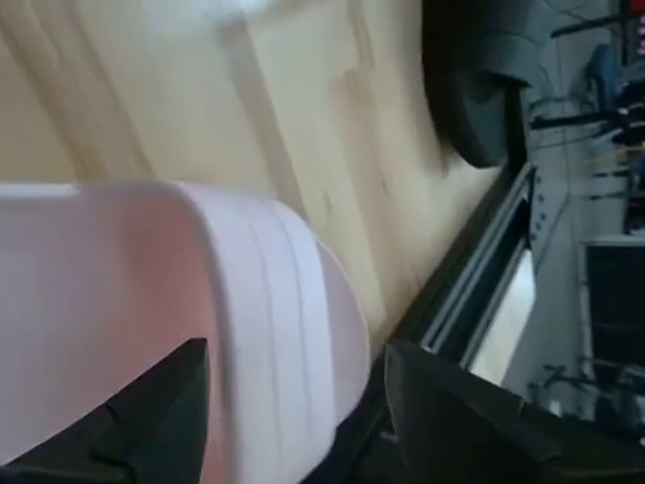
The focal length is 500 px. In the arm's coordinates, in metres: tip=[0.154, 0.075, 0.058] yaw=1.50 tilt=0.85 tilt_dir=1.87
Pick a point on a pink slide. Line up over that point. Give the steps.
Pink slide: pixel (52, 338)
Going straight down, the gripper lands at: (124, 318)
Offset right in the image: about -0.026 m
Offset up in the image: about -0.002 m
Image right, in the arm's axes = (cos(yaw), sin(yaw)) = (cos(1.50), sin(1.50)) = (0.071, 0.997)
Image up, in the arm's axes = (-sin(yaw), cos(yaw)) = (-0.997, 0.071)
Move = offset right * image right + offset up * image up = -0.026 * (0.071, 0.997) + (-0.002) * (-0.997, 0.071) = (0.000, -0.026) m
Goal = tip + move = (0.154, 0.075) + (0.000, -0.026) = (0.154, 0.049) m
Length of the move = sqrt(0.000^2 + (-0.026)^2) = 0.026 m
Lined up already (within 0.02 m)? 0.026 >= 0.02, so no
